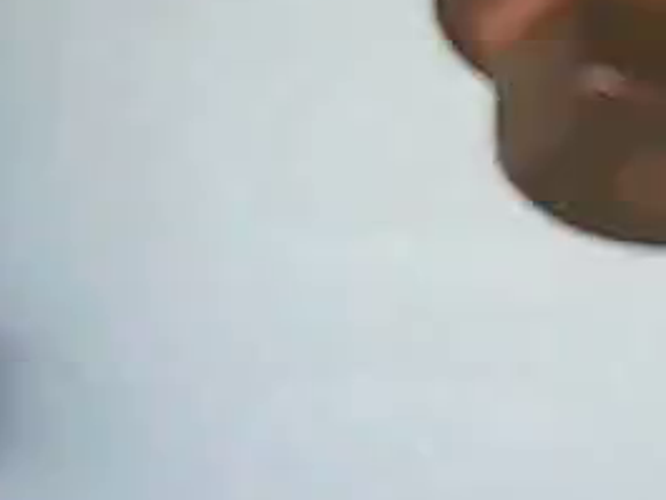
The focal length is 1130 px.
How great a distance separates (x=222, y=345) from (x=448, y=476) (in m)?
0.065

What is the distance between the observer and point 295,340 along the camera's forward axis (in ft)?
0.965

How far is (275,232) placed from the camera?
0.299 m

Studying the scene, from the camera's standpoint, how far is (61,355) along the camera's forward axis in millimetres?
293

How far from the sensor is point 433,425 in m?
0.291

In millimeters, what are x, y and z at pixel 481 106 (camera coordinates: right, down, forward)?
(40, -39, 306)

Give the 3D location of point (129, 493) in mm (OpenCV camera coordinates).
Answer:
(-49, 58, 287)

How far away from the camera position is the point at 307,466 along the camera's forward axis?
289mm

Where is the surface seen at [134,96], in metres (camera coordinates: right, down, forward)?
(-0.053, -0.041, 0.305)

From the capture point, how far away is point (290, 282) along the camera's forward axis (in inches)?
11.68

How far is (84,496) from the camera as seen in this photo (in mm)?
287

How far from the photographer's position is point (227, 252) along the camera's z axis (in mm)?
298

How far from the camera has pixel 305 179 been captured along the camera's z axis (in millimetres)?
302
